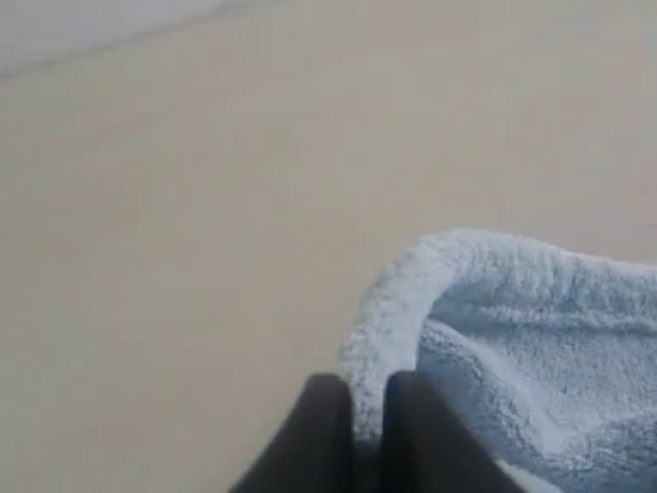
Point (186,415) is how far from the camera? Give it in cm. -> 36.6 centimeters, roughly.
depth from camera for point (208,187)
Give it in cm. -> Estimated at 44.8 centimeters.
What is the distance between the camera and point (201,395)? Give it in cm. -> It's about 37.2 centimeters away.
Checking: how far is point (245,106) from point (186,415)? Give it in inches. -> It comes to 7.8 inches.
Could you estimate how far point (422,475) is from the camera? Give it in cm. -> Around 8.6 centimeters.
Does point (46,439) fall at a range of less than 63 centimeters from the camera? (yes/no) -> yes
